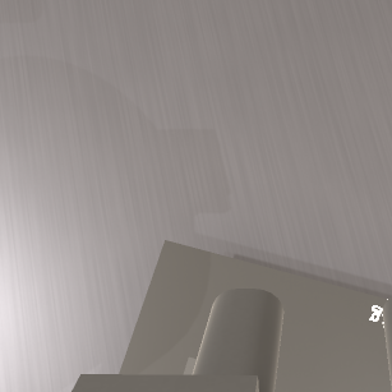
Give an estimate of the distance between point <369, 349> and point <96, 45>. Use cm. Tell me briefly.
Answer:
The segment joining point <369, 349> and point <96, 45> has a length of 17.1 centimeters.
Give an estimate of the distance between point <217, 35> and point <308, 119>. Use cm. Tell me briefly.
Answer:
The segment joining point <217, 35> and point <308, 119> has a length of 5.6 centimeters.
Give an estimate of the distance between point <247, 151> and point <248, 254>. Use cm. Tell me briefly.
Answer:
The segment joining point <247, 151> and point <248, 254> has a length of 4.3 centimeters.
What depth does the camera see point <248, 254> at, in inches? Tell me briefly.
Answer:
Point <248, 254> is at a depth of 9.2 inches.
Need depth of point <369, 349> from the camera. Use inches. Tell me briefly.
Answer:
The camera sees point <369, 349> at a depth of 7.7 inches.
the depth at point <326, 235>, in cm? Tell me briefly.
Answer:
Point <326, 235> has a depth from the camera of 23.1 centimeters.
